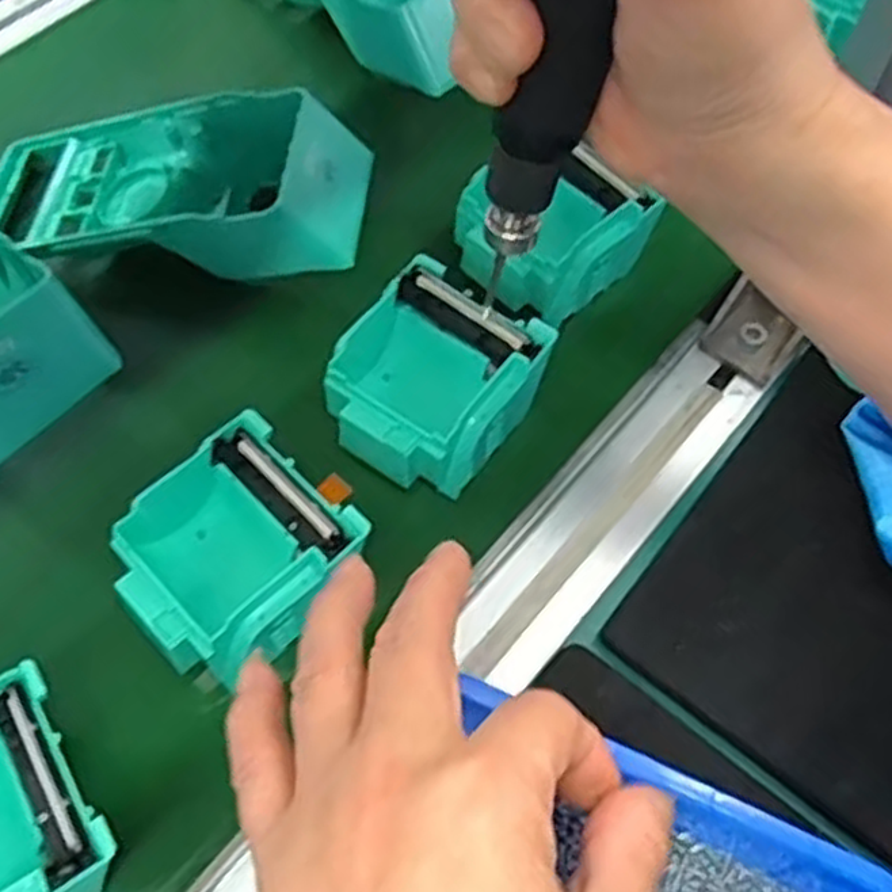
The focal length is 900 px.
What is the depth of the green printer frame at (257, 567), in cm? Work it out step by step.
Opposite edges: (181, 675), (352, 505)
Real span: about 9.2 cm
Apparent span = sqrt((352 - 181)^2 + (675 - 505)^2) = 241 px
Distance from the camera = focal length * real span / apparent span = 900 * 9.2 / 241 = 34.4 cm
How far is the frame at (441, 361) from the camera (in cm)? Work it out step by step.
Opposite edges: (496, 310), (384, 476)
Real span: about 8.6 cm
Apparent span = sqrt((496 - 384)^2 + (476 - 310)^2) = 200 px
Distance from the camera = focal length * real span / apparent span = 900 * 8.6 / 200 = 38.7 cm
